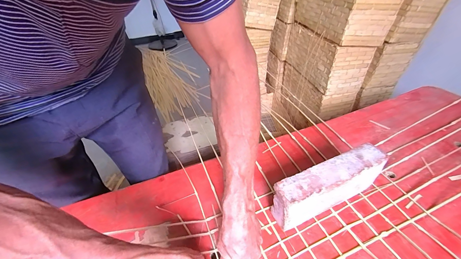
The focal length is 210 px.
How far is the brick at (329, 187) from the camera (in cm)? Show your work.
Endpoints: (271, 213), (385, 153)
Real size ≈ 25.8 cm
Apparent size = sqrt((385 - 271)^2 + (213 - 153)^2) = 129 px
Depth = focal length * real size / apparent size = 210 * 25.8 / 129 = 42.0 cm
